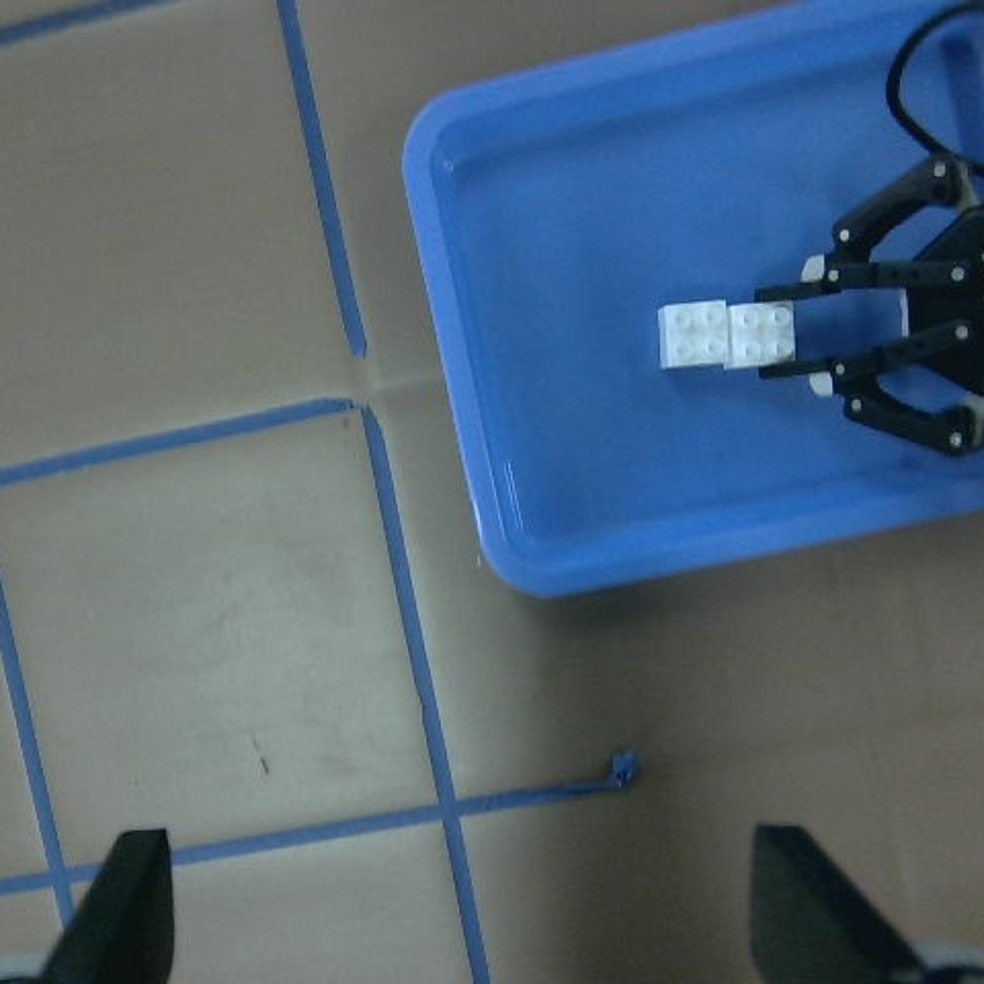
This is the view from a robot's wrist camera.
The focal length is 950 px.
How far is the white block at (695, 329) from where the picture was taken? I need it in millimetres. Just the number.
501
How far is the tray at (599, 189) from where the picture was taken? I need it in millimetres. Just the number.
525
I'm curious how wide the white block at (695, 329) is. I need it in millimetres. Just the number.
34
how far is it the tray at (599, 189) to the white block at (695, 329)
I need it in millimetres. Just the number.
96
